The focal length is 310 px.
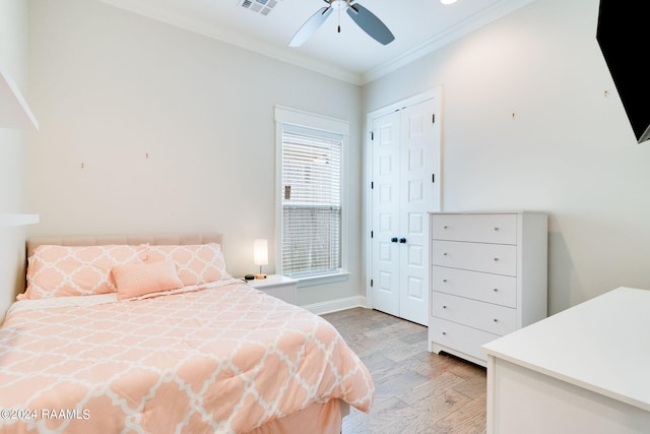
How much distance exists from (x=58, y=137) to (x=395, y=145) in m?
3.30

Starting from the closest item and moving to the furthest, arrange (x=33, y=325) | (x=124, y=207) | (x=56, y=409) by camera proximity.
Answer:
(x=56, y=409) → (x=33, y=325) → (x=124, y=207)

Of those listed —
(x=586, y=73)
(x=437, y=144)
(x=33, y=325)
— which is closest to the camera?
(x=33, y=325)

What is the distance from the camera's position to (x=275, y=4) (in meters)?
2.79

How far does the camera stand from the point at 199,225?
3.12m

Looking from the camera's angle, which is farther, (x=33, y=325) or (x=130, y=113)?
(x=130, y=113)

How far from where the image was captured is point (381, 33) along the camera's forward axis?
2.35m

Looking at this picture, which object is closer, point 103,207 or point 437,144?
point 103,207

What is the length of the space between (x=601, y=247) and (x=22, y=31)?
451 centimetres

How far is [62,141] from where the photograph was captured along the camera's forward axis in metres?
2.52

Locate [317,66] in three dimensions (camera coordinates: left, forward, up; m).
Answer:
(0.10, 3.88, 1.88)

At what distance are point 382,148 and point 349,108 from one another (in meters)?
0.76

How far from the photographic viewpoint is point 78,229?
2570 mm

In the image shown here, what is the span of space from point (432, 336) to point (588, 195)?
1.67 m

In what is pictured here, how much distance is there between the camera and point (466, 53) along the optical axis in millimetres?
3094

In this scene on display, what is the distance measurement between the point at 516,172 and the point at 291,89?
8.42 ft

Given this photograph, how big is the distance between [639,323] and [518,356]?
2.52 ft

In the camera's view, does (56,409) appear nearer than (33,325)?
Yes

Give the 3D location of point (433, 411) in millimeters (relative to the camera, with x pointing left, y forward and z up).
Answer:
(-685, 1963, -1228)

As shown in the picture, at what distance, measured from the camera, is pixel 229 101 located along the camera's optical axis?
3299 millimetres

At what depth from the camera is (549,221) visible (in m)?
2.52

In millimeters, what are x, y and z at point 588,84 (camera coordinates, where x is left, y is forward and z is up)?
(-1972, 2320, 988)

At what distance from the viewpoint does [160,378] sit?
45.3 inches
